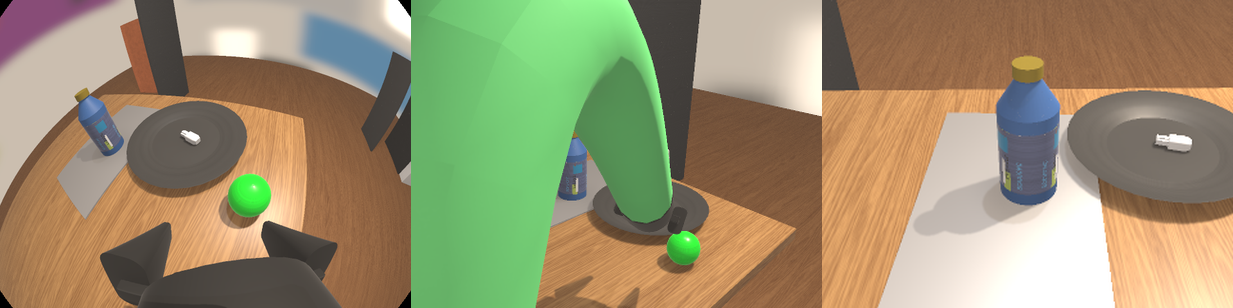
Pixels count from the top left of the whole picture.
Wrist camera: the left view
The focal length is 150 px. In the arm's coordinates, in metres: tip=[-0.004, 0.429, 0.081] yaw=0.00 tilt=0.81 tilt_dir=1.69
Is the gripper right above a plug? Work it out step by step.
Plug: at (190, 137)
Where the gripper would land if it went straight down: (220, 247)
Error right in the image ~ -0.043 m
Error up in the image ~ 0.185 m
Image right, in the arm's axes = (cos(yaw), sin(yaw)) = (cos(0.00), sin(0.00)) = (1.000, 0.000)
Image up, in the arm's axes = (-sin(yaw), cos(yaw)) = (0.000, 1.000)
Move = error right * image right + error up * image up = -0.043 * (1.000, 0.000) + 0.185 * (0.000, 1.000) = (-0.043, 0.185) m
Goal = tip + move = (-0.004, 0.429) + (-0.043, 0.185) = (-0.047, 0.614) m
Length of the move = sqrt((-0.043)**2 + 0.185**2) = 0.190 m
Lined up (within 0.02 m)? 0.190 >= 0.02, so no
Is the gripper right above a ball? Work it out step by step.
Ball: at (249, 195)
Where the gripper would land if it went straight down: (220, 247)
Error right in the image ~ 0.036 m
Error up in the image ~ 0.050 m
Image right, in the arm's axes = (cos(yaw), sin(yaw)) = (cos(0.00), sin(0.00)) = (1.000, 0.000)
Image up, in the arm's axes = (-sin(yaw), cos(yaw)) = (0.000, 1.000)
Move = error right * image right + error up * image up = 0.036 * (1.000, 0.000) + 0.050 * (0.000, 1.000) = (0.036, 0.050) m
Goal = tip + move = (-0.004, 0.429) + (0.036, 0.050) = (0.032, 0.479) m
Length of the move = sqrt(0.036**2 + 0.050**2) = 0.062 m
Lined up (within 0.02 m)? 0.062 >= 0.02, so no
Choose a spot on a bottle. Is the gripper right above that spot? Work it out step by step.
Bottle: at (98, 123)
Where the gripper would land if it went straight down: (220, 247)
Error right in the image ~ -0.215 m
Error up in the image ~ 0.181 m
Image right, in the arm's axes = (cos(yaw), sin(yaw)) = (cos(0.00), sin(0.00)) = (1.000, 0.000)
Image up, in the arm's axes = (-sin(yaw), cos(yaw)) = (0.000, 1.000)
Move = error right * image right + error up * image up = -0.215 * (1.000, 0.000) + 0.181 * (0.000, 1.000) = (-0.215, 0.181) m
Goal = tip + move = (-0.004, 0.429) + (-0.215, 0.181) = (-0.219, 0.610) m
Length of the move = sqrt((-0.215)**2 + 0.181**2) = 0.281 m
Lined up (within 0.02 m)? 0.281 >= 0.02, so no
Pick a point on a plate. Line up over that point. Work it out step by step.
Plate: at (181, 158)
Where the gripper would land if it went straight down: (220, 247)
Error right in the image ~ -0.059 m
Error up in the image ~ 0.149 m
Image right, in the arm's axes = (cos(yaw), sin(yaw)) = (cos(0.00), sin(0.00)) = (1.000, 0.000)
Image up, in the arm's axes = (-sin(yaw), cos(yaw)) = (0.000, 1.000)
Move = error right * image right + error up * image up = -0.059 * (1.000, 0.000) + 0.149 * (0.000, 1.000) = (-0.059, 0.149) m
Goal = tip + move = (-0.004, 0.429) + (-0.059, 0.149) = (-0.063, 0.578) m
Length of the move = sqrt((-0.059)**2 + 0.149**2) = 0.160 m
Lined up before moving (within 0.02 m)? 0.160 >= 0.02, so no
